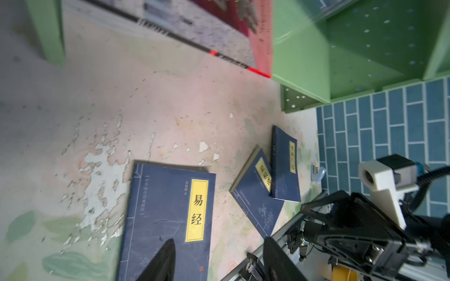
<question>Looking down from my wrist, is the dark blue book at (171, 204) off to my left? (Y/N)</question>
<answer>Y.</answer>
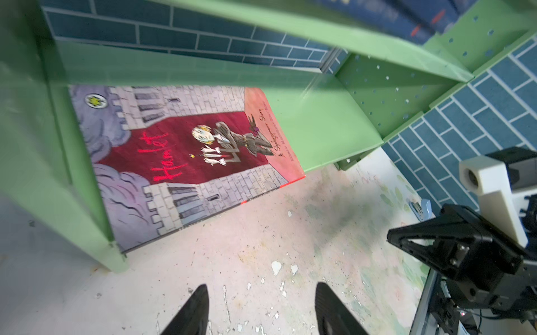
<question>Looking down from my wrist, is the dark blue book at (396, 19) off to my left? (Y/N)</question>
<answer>N.</answer>
